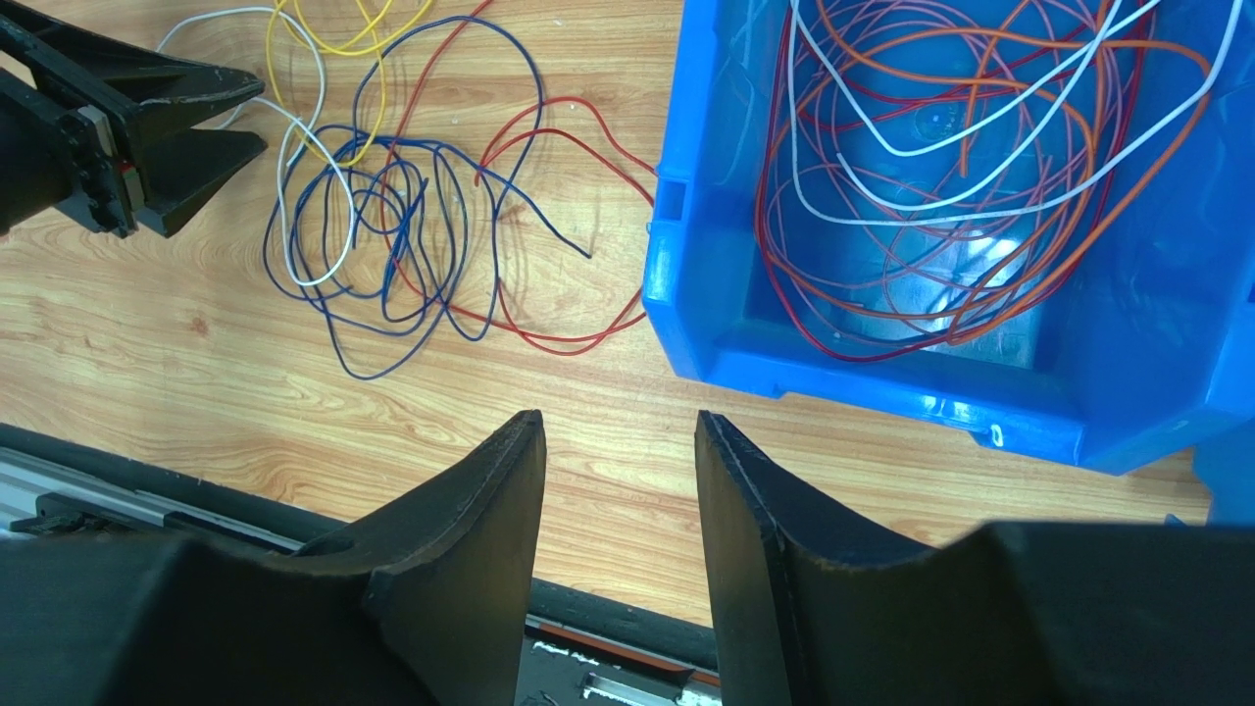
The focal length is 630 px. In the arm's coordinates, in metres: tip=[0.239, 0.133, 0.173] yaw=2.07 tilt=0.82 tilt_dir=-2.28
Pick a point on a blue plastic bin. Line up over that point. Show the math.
Blue plastic bin: pixel (1122, 378)
Where the gripper would land: (711, 365)
Gap right in the image: about 0.126 m
Gap up in the image: about 0.002 m
Image right, in the arm's axes = (cos(yaw), sin(yaw)) = (cos(2.07), sin(2.07)) = (-0.479, 0.878)
Image up, in the arm's axes = (-sin(yaw), cos(yaw)) = (-0.878, -0.479)
Move = gap right * image right + gap up * image up = 0.126 * (-0.479, 0.878) + 0.002 * (-0.878, -0.479) = (-0.062, 0.110) m
Target = tip + move = (0.239, 0.133) + (-0.062, 0.110) = (0.177, 0.243) m
Length of the move = sqrt((-0.062)^2 + 0.110^2) = 0.126 m
Lined up already (within 0.02 m)? 0.126 >= 0.02, so no
